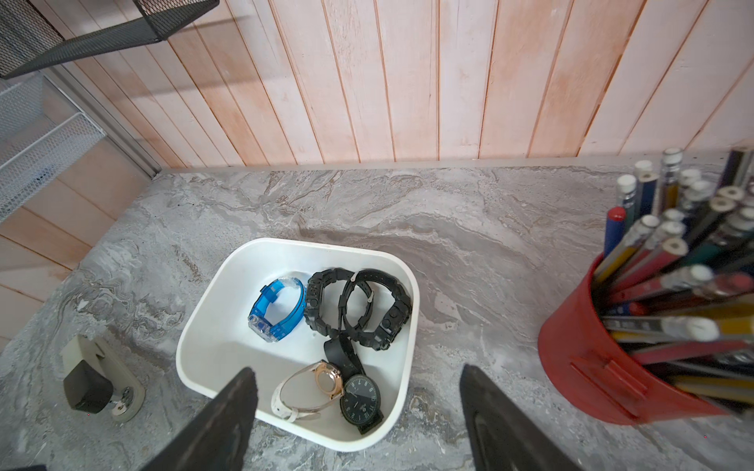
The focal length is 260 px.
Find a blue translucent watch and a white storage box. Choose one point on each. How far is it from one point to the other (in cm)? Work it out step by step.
Blue translucent watch: at (271, 332), depth ≈ 30.2 cm
White storage box: at (218, 344), depth ≈ 30.8 cm
Offset in the image plane ≈ 6.5 cm
Depth offset = 30.8 - 30.2 = 0.6 cm
Total distance = sqrt(offset in the image plane^2 + depth offset^2) = sqrt(6.5^2 + 0.6^2) = 6.5 cm
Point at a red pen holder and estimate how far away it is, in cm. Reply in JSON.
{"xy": [593, 371], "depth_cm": 18.0}
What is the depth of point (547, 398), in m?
0.237
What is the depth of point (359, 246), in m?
0.385
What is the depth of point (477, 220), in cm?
36.0
